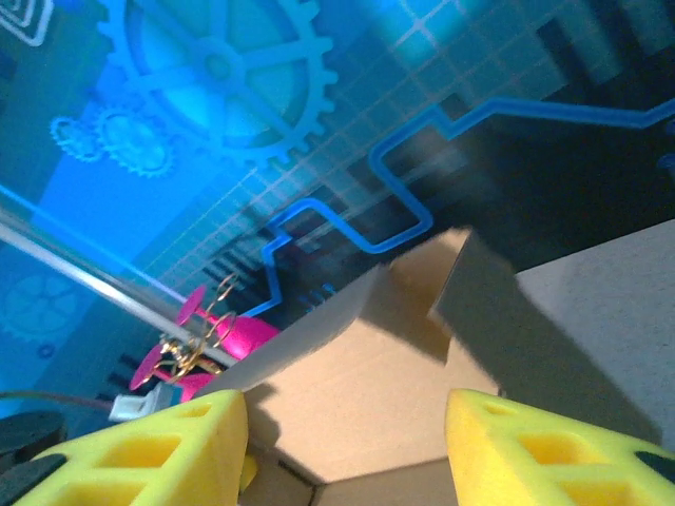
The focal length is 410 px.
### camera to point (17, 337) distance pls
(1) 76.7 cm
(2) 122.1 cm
(1) 76.7 cm

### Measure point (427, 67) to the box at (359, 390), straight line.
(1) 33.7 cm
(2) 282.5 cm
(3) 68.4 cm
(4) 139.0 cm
(1) 33.7 cm

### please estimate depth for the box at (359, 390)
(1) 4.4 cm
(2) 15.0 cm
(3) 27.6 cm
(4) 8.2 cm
(3) 27.6 cm

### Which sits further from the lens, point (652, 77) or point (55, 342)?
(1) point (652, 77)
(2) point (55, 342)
(2) point (55, 342)

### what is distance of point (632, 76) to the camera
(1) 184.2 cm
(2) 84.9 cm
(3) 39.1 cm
(3) 39.1 cm

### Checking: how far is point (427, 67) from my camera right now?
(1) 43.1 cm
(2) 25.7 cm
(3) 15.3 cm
(1) 43.1 cm

